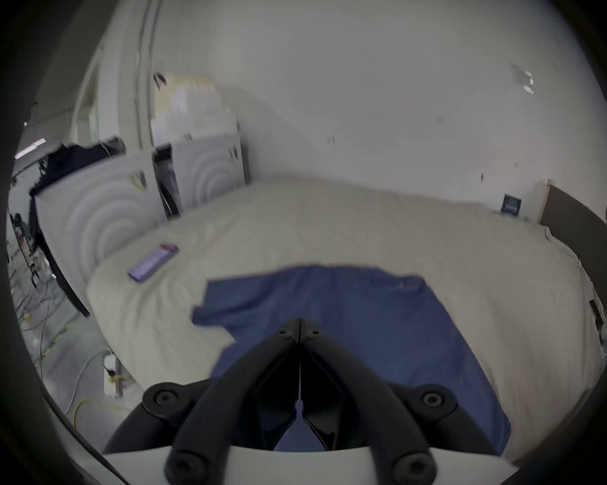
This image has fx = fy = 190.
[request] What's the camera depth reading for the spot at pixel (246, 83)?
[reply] approximately 100.3 cm
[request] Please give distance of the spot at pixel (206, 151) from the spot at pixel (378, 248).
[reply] approximately 99.5 cm
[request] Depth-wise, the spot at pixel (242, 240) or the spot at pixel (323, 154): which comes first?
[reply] the spot at pixel (242, 240)
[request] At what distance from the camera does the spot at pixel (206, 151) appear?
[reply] approximately 90.0 cm
